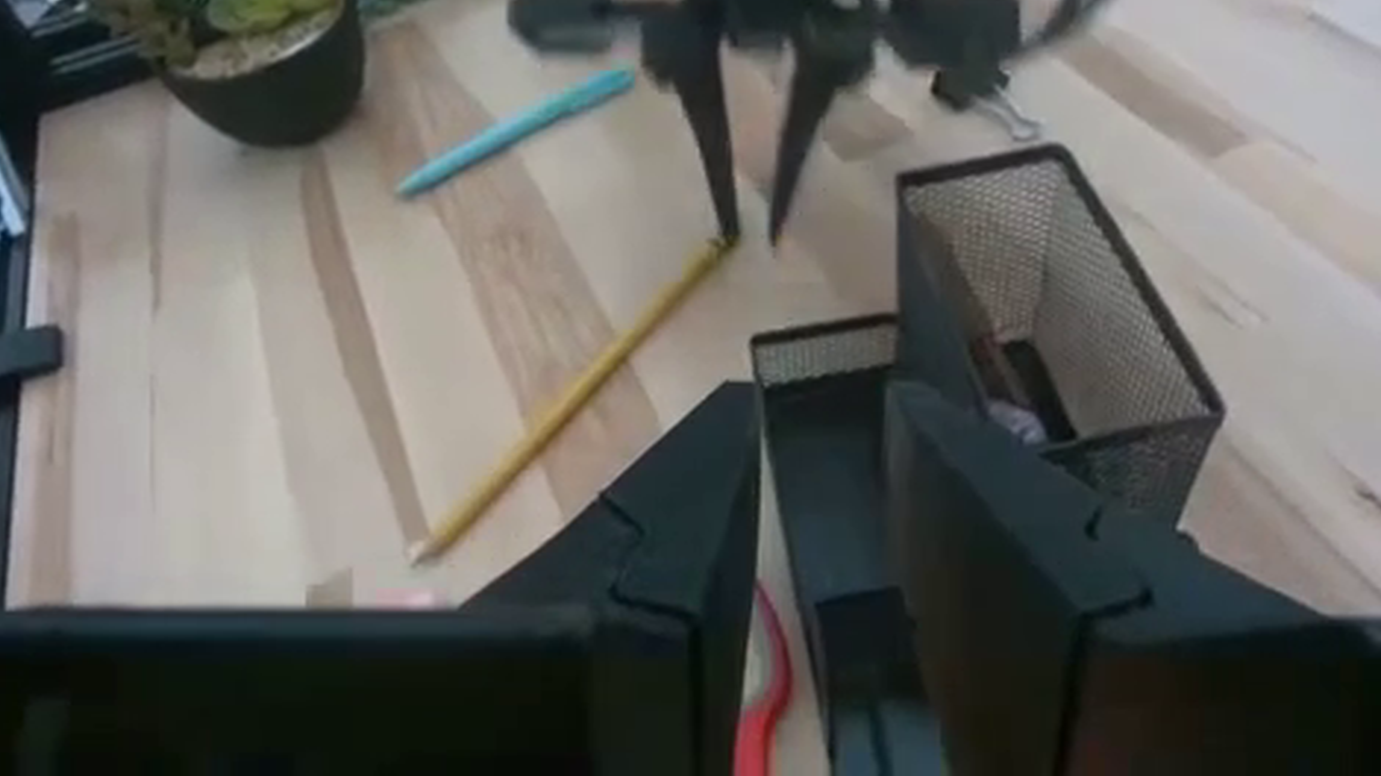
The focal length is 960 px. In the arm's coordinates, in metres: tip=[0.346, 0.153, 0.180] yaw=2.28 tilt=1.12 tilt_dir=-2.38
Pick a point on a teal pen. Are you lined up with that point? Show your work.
Teal pen: at (600, 86)
Where the gripper would land if lowered vertically: below the image
Error right in the image ≈ -0.101 m
Error up in the image ≈ 0.343 m
Image right, in the arm's axes = (cos(yaw), sin(yaw)) = (cos(2.28), sin(2.28)) = (-0.651, 0.759)
Image up, in the arm's axes = (-sin(yaw), cos(yaw)) = (-0.759, -0.651)
Move = error right × image right + error up × image up = -0.101 × (-0.651, 0.759) + 0.343 × (-0.759, -0.651) = (-0.195, -0.300) m
New position = tip + move = (0.346, 0.153) + (-0.195, -0.300) = (0.151, -0.147) m
Length of the move = √((-0.195)² + (-0.300)²) = 0.358 m
Lined up (within 0.02 m)? 0.358 ≥ 0.02, so no
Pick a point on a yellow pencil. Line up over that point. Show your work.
Yellow pencil: at (542, 433)
Where the gripper would land if lowered vertically: below the image
Error right in the image ≈ -0.102 m
Error up in the image ≈ 0.133 m
Image right, in the arm's axes = (cos(yaw), sin(yaw)) = (cos(2.28), sin(2.28)) = (-0.651, 0.759)
Image up, in the arm's axes = (-sin(yaw), cos(yaw)) = (-0.759, -0.651)
Move = error right × image right + error up × image up = -0.102 × (-0.651, 0.759) + 0.133 × (-0.759, -0.651) = (-0.035, -0.164) m
New position = tip + move = (0.346, 0.153) + (-0.035, -0.164) = (0.311, -0.011) m
Length of the move = √((-0.035)² + (-0.164)²) = 0.168 m
Lined up already (within 0.02 m)? 0.168 ≥ 0.02, so no
